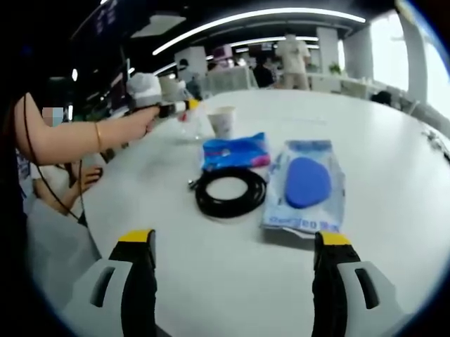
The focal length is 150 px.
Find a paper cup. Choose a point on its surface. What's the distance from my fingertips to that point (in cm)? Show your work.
Where the fingertips would meet: pixel (244, 228), depth: about 12.8 cm
Paper cup: pixel (221, 117), depth: about 32.6 cm
Forward = object depth - fingertip depth = 32.6 - 12.8 = 19.8 cm
Right of the fingertips: about -3.5 cm
Down from the fingertips: about -16.9 cm
Straight-line distance = sqrt(forward^2 + right^2 + down^2) = sqrt(19.8^2 + (-3.5)^2 + (-16.9)^2) = 26.3 cm
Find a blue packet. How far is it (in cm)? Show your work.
Position in the image: (247, 151)
Opposite edges: (204, 157), (266, 148)
Size in pixels = sqrt((266 - 204)^2 + (157 - 148)^2) = 63 px
True size: about 12.6 cm
Distance = focal length * true size / size in pixels = 150 * 12.6 / 63 = 30.0 cm
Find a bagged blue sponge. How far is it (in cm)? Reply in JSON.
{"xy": [308, 182], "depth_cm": 20.6}
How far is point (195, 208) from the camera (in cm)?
22.2
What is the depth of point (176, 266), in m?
0.15
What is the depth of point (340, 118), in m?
0.40
